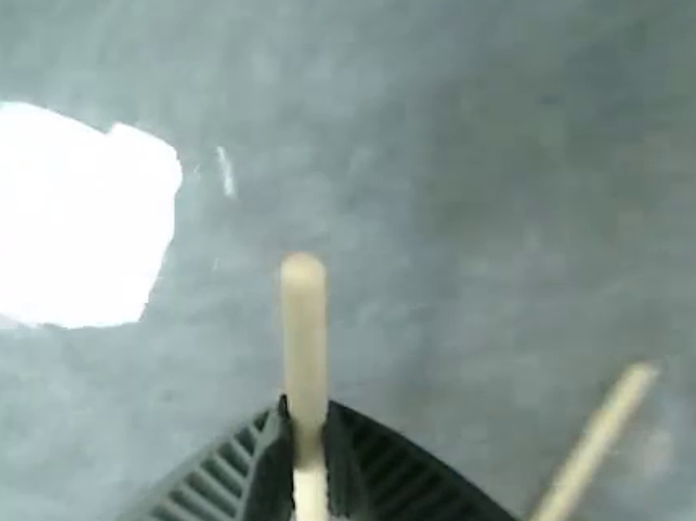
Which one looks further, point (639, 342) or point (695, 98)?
point (639, 342)

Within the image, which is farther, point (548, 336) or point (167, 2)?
point (548, 336)

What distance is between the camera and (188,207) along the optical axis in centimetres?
17.0

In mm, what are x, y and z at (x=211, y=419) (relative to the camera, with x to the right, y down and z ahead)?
(-36, 42, 192)

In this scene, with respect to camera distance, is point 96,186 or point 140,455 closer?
point 96,186

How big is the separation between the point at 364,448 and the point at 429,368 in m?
0.08

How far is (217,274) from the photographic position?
0.580 ft

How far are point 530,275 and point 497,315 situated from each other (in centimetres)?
1.3

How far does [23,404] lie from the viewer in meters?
0.19

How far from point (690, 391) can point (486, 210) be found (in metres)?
0.08

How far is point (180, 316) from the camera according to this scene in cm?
18.1

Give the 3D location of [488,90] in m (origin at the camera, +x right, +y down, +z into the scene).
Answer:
(0.030, -0.037, 0.162)

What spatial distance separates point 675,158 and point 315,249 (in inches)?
3.34

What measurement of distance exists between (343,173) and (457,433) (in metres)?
0.08

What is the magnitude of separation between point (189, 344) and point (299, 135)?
60mm

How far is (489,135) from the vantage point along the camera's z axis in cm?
16.6

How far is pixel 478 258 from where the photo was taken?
0.581 ft

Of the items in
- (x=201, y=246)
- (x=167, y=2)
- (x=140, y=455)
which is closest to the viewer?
(x=167, y=2)

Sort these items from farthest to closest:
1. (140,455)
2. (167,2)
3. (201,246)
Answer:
(140,455)
(201,246)
(167,2)

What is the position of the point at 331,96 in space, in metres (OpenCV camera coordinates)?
(-0.004, -0.035, 0.162)

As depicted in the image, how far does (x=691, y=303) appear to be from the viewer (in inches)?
7.23

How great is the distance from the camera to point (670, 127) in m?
0.17

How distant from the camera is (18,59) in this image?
157 mm
